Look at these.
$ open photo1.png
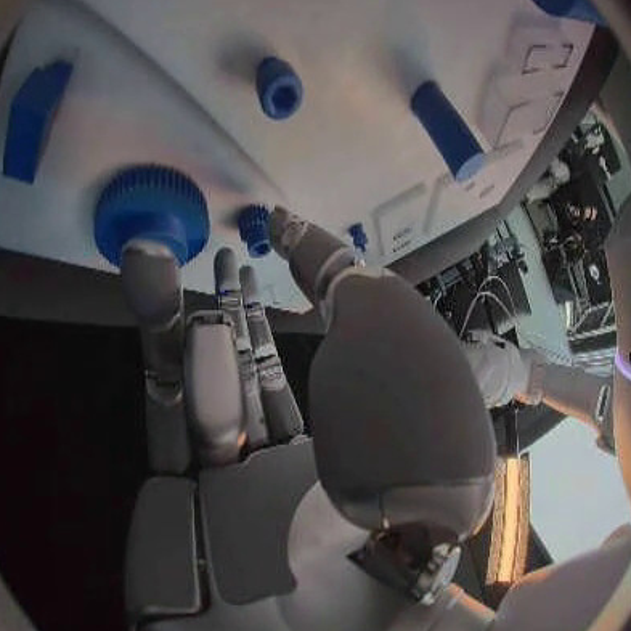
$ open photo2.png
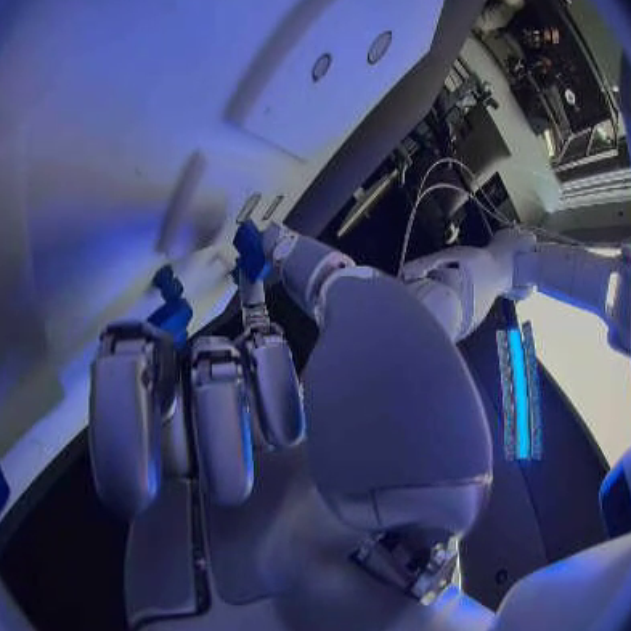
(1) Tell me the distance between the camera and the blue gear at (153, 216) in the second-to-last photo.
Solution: 76 millimetres
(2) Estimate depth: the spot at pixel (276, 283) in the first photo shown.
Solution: 234 millimetres
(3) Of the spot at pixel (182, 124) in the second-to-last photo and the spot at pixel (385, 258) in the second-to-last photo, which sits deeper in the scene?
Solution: The spot at pixel (385, 258) in the second-to-last photo
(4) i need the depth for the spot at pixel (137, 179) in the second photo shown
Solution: 54 millimetres
